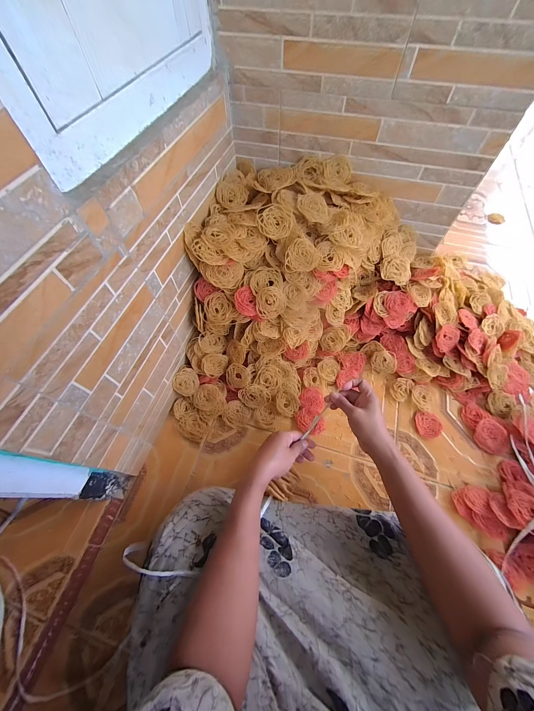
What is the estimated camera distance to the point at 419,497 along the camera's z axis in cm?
36.5

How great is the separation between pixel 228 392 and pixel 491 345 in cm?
60.9

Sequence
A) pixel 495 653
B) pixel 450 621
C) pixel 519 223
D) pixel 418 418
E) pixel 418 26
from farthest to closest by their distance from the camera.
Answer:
pixel 519 223 > pixel 418 418 > pixel 418 26 > pixel 450 621 > pixel 495 653

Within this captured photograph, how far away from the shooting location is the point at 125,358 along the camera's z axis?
40.1 centimetres

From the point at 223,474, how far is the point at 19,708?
0.407 meters

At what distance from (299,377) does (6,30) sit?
586 millimetres

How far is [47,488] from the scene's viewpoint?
351 mm

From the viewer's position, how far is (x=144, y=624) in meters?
0.332

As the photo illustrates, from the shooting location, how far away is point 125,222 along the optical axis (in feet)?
1.100

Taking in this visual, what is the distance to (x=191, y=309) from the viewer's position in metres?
0.561

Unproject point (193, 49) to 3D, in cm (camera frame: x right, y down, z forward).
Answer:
(-11.5, -47.9, 40.6)

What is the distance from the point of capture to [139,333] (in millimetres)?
420

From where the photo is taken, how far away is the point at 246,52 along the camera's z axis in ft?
1.463

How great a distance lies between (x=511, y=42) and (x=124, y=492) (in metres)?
0.958

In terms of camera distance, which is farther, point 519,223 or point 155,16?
point 519,223

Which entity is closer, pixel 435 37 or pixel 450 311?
pixel 435 37

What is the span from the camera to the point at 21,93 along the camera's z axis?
0.219 meters

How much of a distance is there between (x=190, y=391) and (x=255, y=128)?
1.885 ft

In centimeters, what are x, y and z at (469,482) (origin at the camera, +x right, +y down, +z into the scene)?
(39.9, 25.1, 51.2)

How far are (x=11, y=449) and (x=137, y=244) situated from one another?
0.930 ft

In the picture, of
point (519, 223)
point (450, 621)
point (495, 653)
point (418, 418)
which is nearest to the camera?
point (495, 653)

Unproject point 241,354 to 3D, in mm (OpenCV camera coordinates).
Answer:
(-56, -3, 565)

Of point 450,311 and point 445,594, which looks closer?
point 445,594
